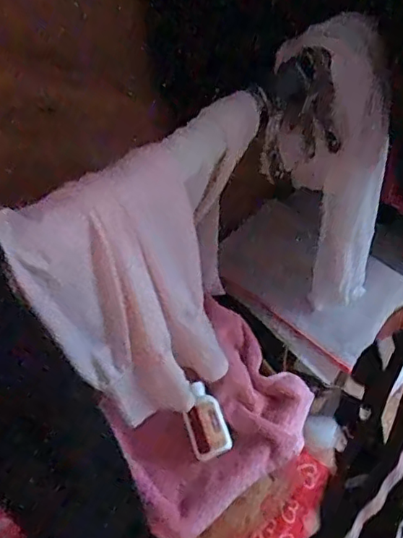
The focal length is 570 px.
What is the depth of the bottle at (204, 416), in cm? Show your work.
Edges: (192, 382), (216, 457)
True size ≈ 10.1 cm
Size in the image = √((216 - 192)² + (457 - 382)²) = 79 px
Distance = focal length × true size / size in the image = 570 × 10.1 / 79 = 72.9 cm
